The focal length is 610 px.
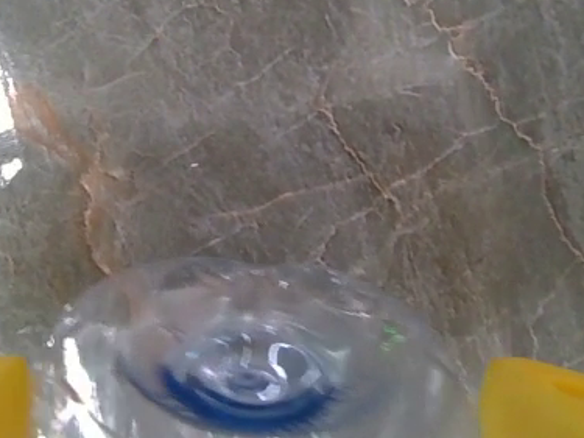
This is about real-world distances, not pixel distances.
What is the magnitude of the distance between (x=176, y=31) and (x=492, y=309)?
7.2 cm

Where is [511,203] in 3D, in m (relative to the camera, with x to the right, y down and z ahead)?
(0.036, -0.003, 0.105)

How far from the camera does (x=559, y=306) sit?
0.112m

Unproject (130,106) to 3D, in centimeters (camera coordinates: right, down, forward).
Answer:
(-2.6, -1.8, 9.5)

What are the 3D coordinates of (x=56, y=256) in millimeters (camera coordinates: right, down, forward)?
(-40, 6, 103)

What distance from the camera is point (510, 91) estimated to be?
0.322 ft

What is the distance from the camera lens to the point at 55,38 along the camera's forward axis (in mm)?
90

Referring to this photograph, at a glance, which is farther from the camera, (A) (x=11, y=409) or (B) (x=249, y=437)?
(B) (x=249, y=437)

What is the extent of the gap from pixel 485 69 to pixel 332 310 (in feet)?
0.155

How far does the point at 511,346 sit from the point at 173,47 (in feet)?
0.257

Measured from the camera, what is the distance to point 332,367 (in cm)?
11.1

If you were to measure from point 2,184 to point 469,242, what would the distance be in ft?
0.258

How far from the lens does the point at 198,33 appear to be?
0.092 metres

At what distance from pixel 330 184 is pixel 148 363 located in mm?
44

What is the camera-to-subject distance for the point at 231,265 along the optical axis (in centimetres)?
10.5

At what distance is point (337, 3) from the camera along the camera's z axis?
0.092 meters

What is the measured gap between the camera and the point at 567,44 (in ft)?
0.315

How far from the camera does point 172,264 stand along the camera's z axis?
104 mm
